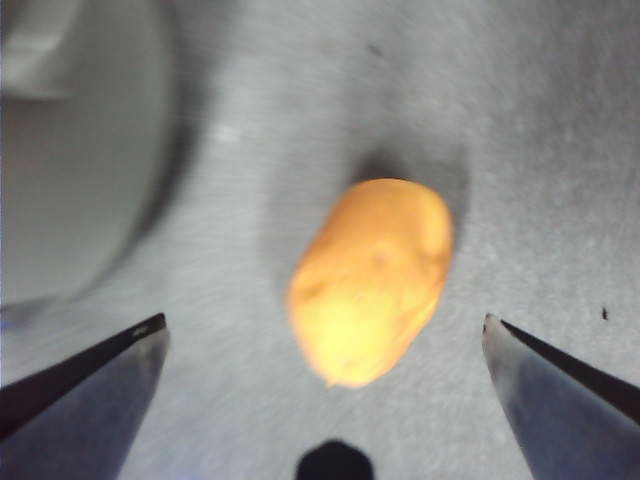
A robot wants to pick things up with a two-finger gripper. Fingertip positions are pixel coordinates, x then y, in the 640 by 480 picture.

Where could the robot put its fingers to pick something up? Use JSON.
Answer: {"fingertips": [[297, 229], [455, 320]]}

